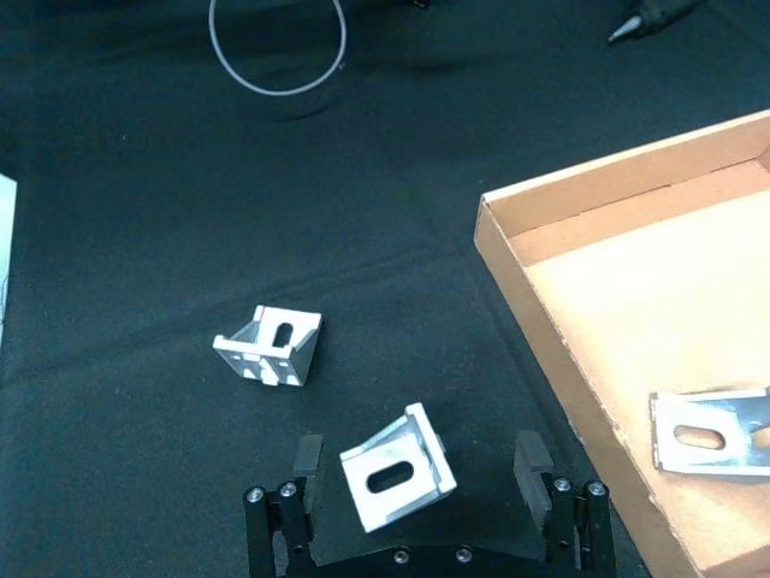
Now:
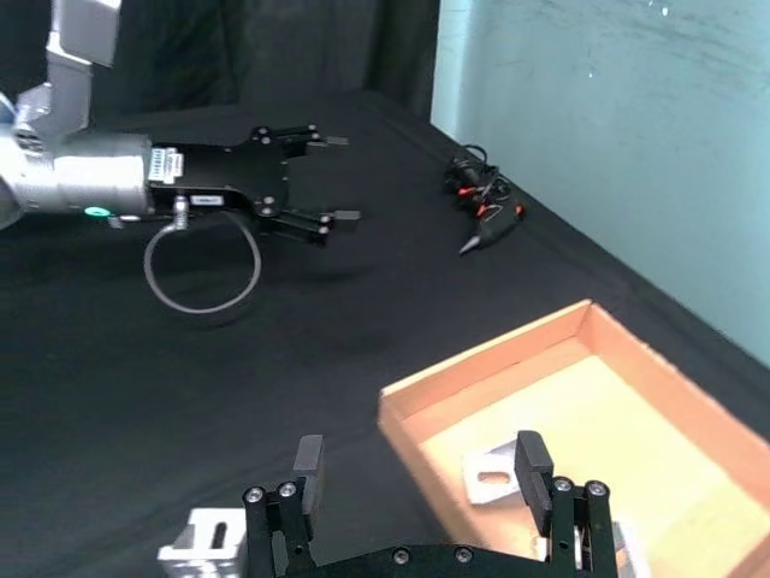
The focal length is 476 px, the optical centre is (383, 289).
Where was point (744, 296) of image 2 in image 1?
out of view
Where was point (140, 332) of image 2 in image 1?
[212, 119]
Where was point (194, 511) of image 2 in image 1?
[259, 308]
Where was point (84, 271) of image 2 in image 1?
[156, 49]
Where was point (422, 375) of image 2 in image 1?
[539, 182]
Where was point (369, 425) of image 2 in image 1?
[464, 242]
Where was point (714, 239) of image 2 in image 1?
out of view
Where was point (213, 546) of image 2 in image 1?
[277, 345]
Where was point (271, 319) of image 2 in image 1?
[357, 112]
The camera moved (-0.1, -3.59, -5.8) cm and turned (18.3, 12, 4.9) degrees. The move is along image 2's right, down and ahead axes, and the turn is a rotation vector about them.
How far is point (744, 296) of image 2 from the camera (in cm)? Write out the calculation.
Match in image 1: out of view, so can't triangulate
Estimated depth ≈ 66.2 cm
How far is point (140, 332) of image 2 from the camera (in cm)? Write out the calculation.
Match in image 1: (212, 119)
Lens distortion: small
Corrected for the turn = (212, 119) rotated by (-18.3, -12, -4.9) degrees = (94, 289)
Shift in x = 94 - 140 = -46 px
Pixels from centre = 94 - 383 = -289 px
Depth = (focal length · move right - pixels from centre · move ahead) / shift = (476 · (-0.1) - (-289) · (-5.8)) / (-46) = (-47.6 - 1676.2) / (-46) = -1723.8 / (-46) = 37.5 cm
